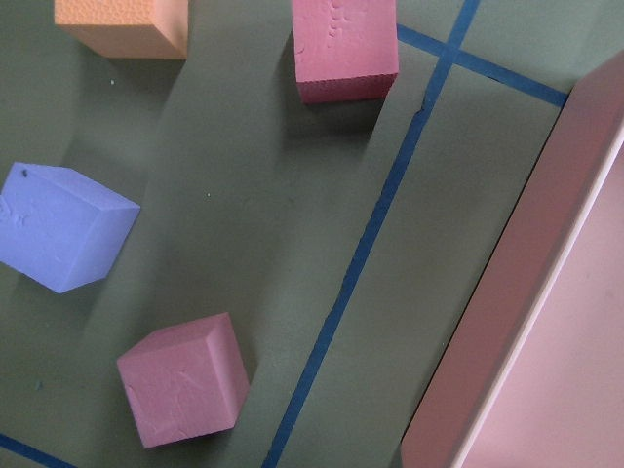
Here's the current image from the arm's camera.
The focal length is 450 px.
The spot at x=195, y=18: less than 0.5 m from camera?
(A) Yes
(B) No
(A)
In the actual world, the spot at x=254, y=58 is how far from the spot at x=521, y=96?
(A) 0.352 m
(B) 0.188 m
(C) 0.100 m
(D) 0.660 m
(B)
Depth to the spot at x=38, y=322, please.
(A) 0.561 m
(B) 0.338 m
(B)
Estimate the camera's range to the spot at x=183, y=177.
(A) 0.845 m
(B) 0.524 m
(C) 1.360 m
(D) 0.326 m
(D)
Say the depth of the spot at x=254, y=58.
(A) 0.479 m
(B) 0.318 m
(B)
Is the spot at x=508, y=368 or the spot at x=429, y=203 the nearer one?
(A) the spot at x=508, y=368
(B) the spot at x=429, y=203
(A)
The spot at x=38, y=322 and the spot at x=508, y=368: distance?
(A) 0.561 m
(B) 0.324 m
(B)
